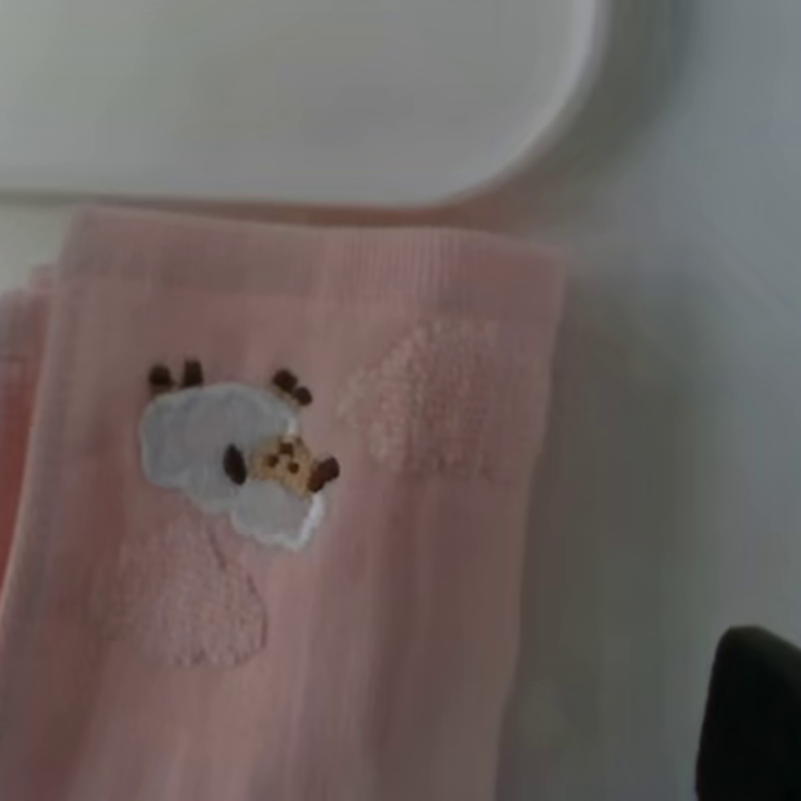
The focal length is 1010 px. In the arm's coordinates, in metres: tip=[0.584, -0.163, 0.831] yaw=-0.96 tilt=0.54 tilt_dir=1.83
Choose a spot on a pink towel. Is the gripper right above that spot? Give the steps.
Pink towel: at (259, 454)
Where the gripper would land: (522, 456)
Gap right in the picture ~ -0.035 m
Gap up in the picture ~ 0.007 m
Picture right, in the arm's axes = (cos(yaw), sin(yaw)) = (cos(-0.96), sin(-0.96)) = (0.574, -0.819)
Picture up, in the arm's axes = (-sin(yaw), cos(yaw)) = (0.819, 0.574)
Move = gap right * picture right + gap up * picture up = -0.035 * (0.574, -0.819) + 0.007 * (0.819, 0.574) = (-0.014, 0.033) m
Goal = tip + move = (0.584, -0.163) + (-0.014, 0.033) = (0.570, -0.130) m
Length of the move = sqrt((-0.014)**2 + 0.033**2) = 0.036 m
Lined up (within 0.02 m)? 0.036 >= 0.02, so no
